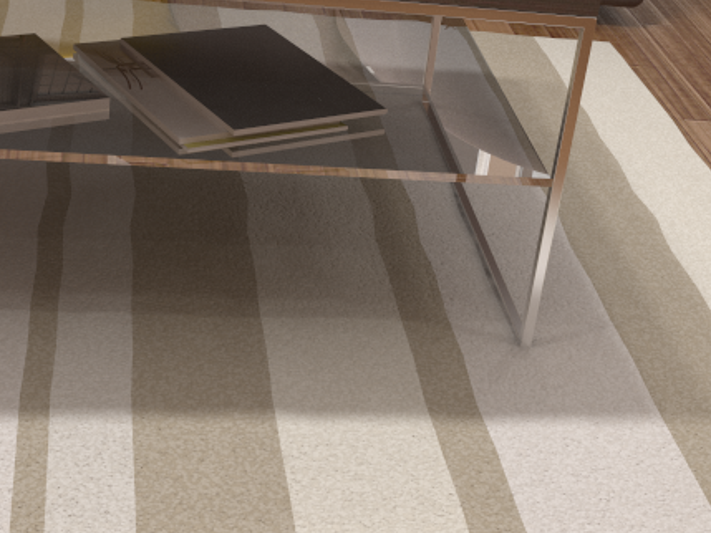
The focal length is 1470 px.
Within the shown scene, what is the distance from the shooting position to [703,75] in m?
3.19

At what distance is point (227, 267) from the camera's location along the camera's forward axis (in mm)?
2185

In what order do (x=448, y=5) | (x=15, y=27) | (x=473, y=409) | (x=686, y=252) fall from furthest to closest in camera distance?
(x=686, y=252) > (x=15, y=27) > (x=473, y=409) > (x=448, y=5)

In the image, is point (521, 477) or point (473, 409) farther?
point (473, 409)

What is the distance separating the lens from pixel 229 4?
240 centimetres

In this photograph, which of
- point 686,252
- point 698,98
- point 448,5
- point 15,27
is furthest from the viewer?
point 698,98

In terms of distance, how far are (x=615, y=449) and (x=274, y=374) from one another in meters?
0.45

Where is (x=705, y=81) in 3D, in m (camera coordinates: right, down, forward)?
(0.76, -0.40, 3.15)

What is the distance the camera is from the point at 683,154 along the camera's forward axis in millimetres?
2758

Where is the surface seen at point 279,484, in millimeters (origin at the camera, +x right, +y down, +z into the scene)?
(-88, 255, 1742)

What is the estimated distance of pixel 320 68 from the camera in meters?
2.15

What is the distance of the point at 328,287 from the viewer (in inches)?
85.2

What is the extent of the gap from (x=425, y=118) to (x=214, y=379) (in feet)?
1.58

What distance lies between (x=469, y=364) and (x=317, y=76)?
469 mm

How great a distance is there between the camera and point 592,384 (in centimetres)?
201

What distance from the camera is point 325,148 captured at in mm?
1954

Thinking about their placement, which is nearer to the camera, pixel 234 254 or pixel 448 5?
pixel 448 5

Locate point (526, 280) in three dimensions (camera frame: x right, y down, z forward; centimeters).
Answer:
(26, 2, 226)

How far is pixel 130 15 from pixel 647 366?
0.95 m

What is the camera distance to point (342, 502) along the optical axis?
1727 mm

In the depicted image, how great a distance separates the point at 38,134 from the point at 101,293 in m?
0.28

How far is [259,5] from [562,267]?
0.65 meters

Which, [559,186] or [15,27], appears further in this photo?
[15,27]
